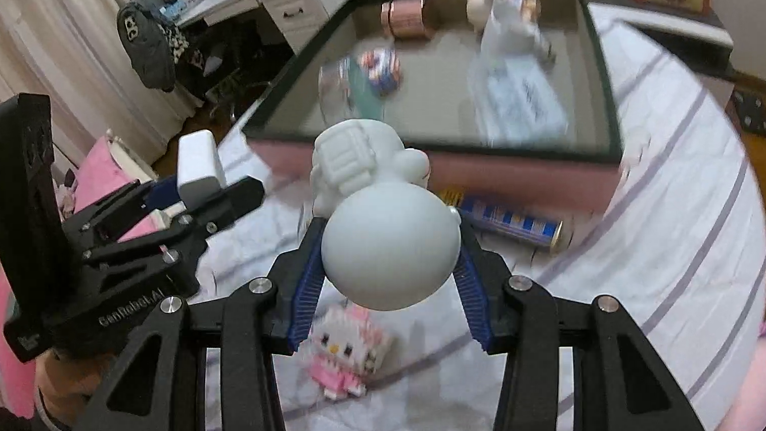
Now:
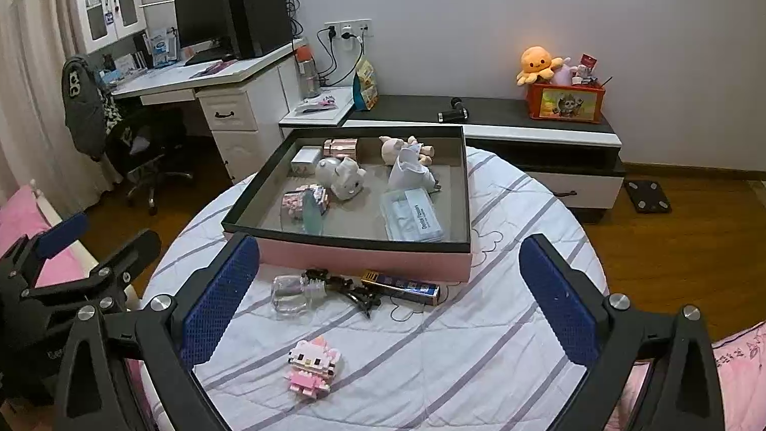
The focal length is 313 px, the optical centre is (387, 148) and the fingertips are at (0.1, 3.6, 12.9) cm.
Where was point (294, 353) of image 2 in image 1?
[315, 331]
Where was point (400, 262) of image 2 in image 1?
[500, 175]
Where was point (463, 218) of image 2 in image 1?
[594, 104]
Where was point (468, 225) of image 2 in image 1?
[611, 111]
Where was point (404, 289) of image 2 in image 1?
[505, 223]
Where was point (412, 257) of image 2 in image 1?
[519, 166]
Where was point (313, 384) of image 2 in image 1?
[339, 383]
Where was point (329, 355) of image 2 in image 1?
[370, 340]
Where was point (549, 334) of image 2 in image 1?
[707, 317]
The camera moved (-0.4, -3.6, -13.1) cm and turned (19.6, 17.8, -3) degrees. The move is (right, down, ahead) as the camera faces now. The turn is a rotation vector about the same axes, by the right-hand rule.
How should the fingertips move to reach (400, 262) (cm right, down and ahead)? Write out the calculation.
Match in image 1: (500, 175)
Lens distortion: too large to triangulate
Depth by eye ≈ 29.5 cm
Right of the camera ≈ 1.3 cm
Down from the camera ≈ 11.2 cm
Offset = (right, down, depth) - fingertips = (1.3, 11.2, 29.5) - (0.1, 3.6, 12.9) = (1.2, 7.6, 16.6) cm
Would the fingertips close on that exact spot? no
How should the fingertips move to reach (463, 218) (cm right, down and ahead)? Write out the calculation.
Match in image 1: (594, 104)
Lens distortion: too large to triangulate
Depth by eye ≈ 36.5 cm
Right of the camera ≈ 9.2 cm
Down from the camera ≈ 8.4 cm
Offset = (right, down, depth) - fingertips = (9.2, 8.4, 36.5) - (0.1, 3.6, 12.9) = (9.1, 4.8, 23.6) cm
Would the fingertips close on that exact spot? no
